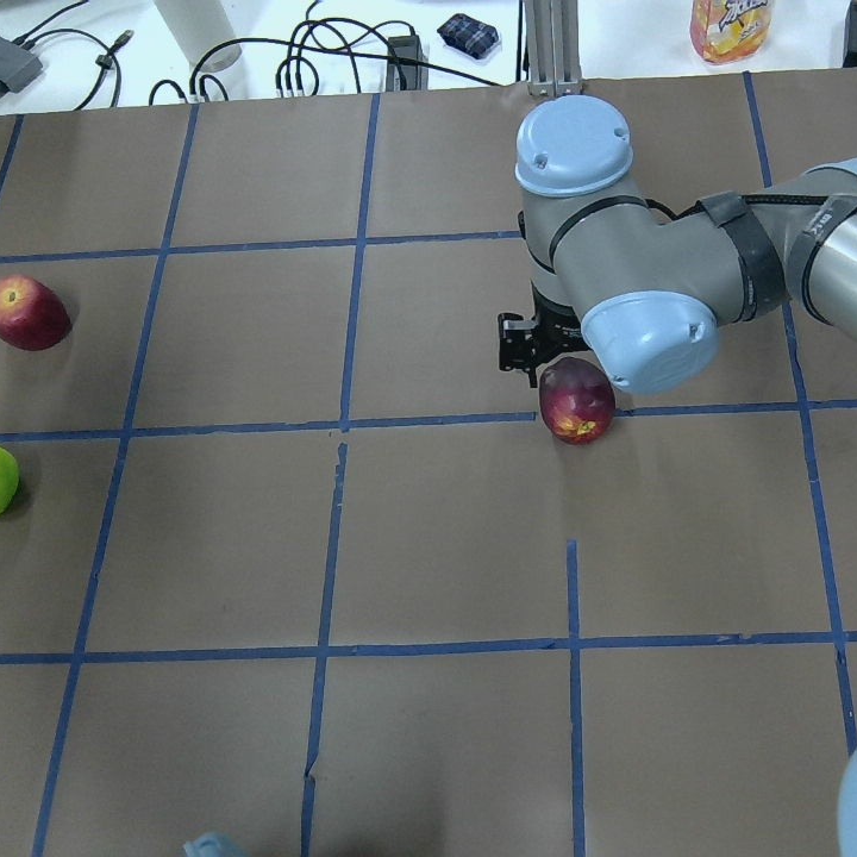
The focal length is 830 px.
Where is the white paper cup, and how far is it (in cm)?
(199, 26), 116.7 cm
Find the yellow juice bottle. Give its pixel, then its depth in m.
(721, 31), 1.144 m
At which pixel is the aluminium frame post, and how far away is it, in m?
(554, 64), 1.025 m
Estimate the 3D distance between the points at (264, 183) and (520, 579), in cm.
60.3
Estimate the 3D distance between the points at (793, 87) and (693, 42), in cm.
20.9
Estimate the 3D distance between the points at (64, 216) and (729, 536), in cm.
89.3
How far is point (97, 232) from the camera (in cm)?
103.1
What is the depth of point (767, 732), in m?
0.746
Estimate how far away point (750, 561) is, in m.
0.807
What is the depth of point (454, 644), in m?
0.794
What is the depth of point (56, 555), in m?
0.855
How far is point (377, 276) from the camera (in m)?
0.973
